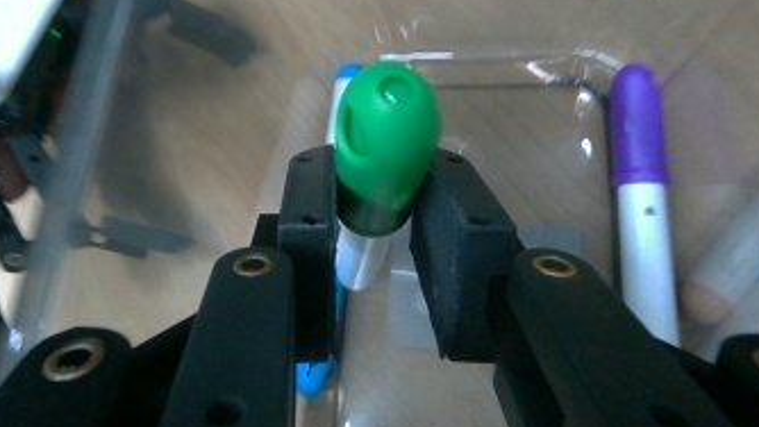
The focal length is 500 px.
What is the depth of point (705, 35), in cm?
19.6
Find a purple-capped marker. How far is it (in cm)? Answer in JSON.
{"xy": [639, 166], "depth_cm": 17.1}
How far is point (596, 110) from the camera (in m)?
0.199
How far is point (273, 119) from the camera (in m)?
0.242
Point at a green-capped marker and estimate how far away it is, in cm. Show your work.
Location: (389, 116)
Edge pixels: (337, 176), (423, 176)
Apparent size = 423 − 337 = 86 px
True size ≈ 1.6 cm
Depth = focal length × true size ÷ apparent size = 500 × 1.6 ÷ 86 = 9.3 cm
